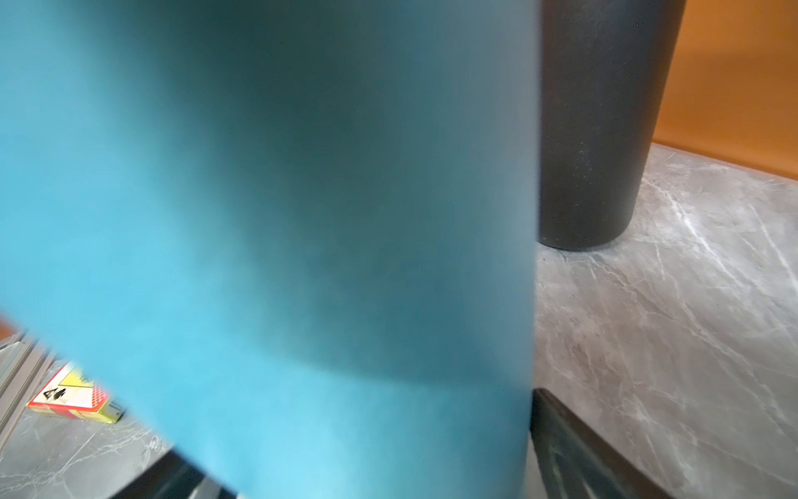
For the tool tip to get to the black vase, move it 4.8 inches to the right, 4.4 inches up and 4.9 inches forward.
